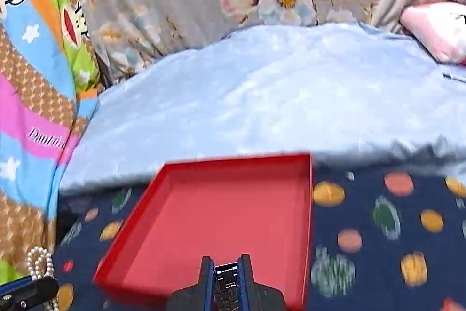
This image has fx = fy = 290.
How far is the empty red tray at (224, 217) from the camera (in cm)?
38.6
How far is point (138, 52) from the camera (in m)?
1.135
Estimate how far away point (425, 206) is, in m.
0.334
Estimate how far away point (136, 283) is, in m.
0.355
